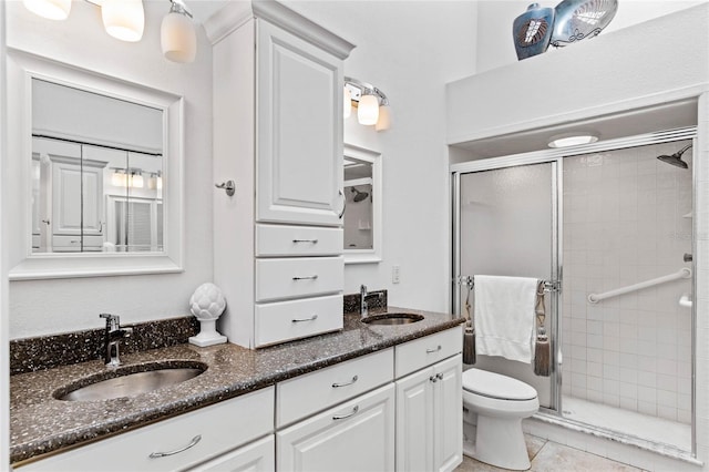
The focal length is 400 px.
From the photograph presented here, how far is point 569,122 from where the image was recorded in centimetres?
251

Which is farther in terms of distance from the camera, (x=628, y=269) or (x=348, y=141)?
(x=628, y=269)

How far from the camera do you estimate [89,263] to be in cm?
132

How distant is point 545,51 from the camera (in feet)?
8.87

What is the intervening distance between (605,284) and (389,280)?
62.2 inches

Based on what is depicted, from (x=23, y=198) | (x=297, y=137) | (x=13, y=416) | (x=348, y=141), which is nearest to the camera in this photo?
(x=13, y=416)

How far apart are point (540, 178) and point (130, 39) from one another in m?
2.46

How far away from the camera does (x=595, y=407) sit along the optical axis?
2.76 meters

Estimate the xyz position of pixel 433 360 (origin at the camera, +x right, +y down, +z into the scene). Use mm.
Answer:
(377, 593, 1890)

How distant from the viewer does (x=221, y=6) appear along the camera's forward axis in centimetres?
165

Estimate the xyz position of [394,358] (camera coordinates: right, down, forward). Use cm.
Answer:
(17, 51, 166)

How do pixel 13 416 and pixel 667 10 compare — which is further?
pixel 667 10

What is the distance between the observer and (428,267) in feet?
9.37

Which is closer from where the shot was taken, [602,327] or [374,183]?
[374,183]

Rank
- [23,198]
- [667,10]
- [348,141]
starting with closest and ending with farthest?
1. [23,198]
2. [348,141]
3. [667,10]

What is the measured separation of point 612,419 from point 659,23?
2390 millimetres

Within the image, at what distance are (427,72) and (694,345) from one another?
7.56 feet

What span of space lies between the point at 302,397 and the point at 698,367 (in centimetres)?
208

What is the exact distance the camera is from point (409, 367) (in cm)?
173

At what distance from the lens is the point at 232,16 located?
58.7 inches

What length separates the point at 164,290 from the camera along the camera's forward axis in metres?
1.50

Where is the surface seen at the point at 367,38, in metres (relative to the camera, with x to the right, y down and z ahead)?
(0.08, -1.21, 2.43)

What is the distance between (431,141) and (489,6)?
1.52 meters
